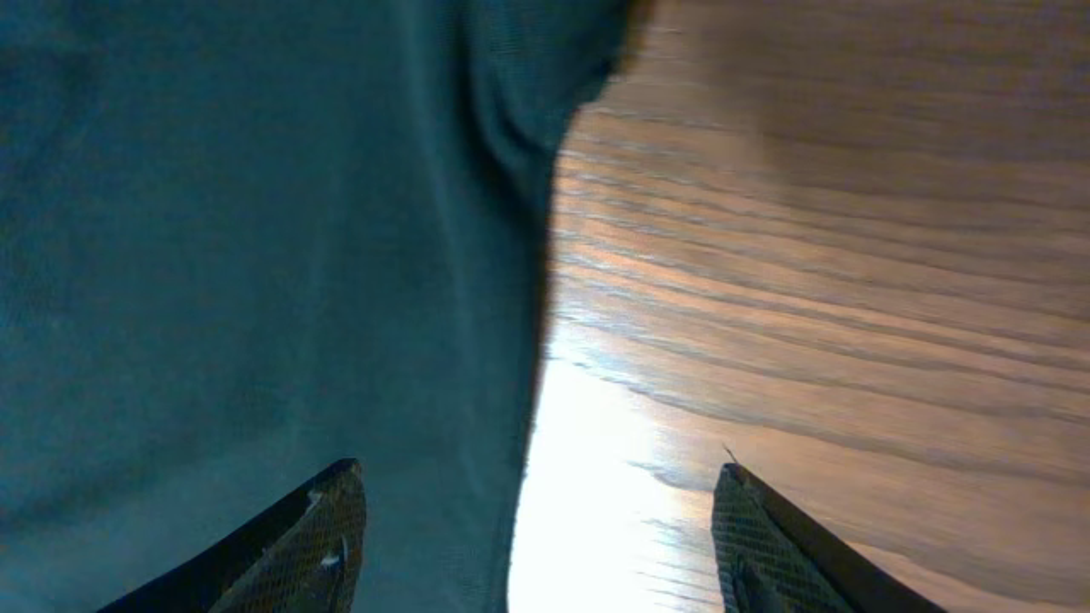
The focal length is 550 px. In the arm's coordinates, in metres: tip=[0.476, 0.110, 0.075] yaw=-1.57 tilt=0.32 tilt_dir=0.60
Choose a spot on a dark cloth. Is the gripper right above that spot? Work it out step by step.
Dark cloth: pixel (278, 155)
Where the gripper would land: (589, 372)
Offset right in the image ~ -0.105 m
Offset up in the image ~ 0.068 m
Image right, in the arm's axes = (cos(yaw), sin(yaw)) = (cos(-1.57), sin(-1.57)) = (0.001, -1.000)
Image up, in the arm's axes = (-sin(yaw), cos(yaw)) = (1.000, 0.001)
Move = offset right * image right + offset up * image up = -0.105 * (0.001, -1.000) + 0.068 * (1.000, 0.001) = (0.068, 0.105) m
Target = tip + move = (0.476, 0.110) + (0.068, 0.105) = (0.544, 0.215) m
Length of the move = sqrt(0.068**2 + 0.105**2) = 0.125 m
Lined up (within 0.02 m)? 0.125 >= 0.02, so no
